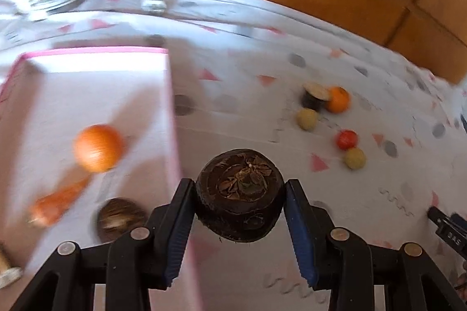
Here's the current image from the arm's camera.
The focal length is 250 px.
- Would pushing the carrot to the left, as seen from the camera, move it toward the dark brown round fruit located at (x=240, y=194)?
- no
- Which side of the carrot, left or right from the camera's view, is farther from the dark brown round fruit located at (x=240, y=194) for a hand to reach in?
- left
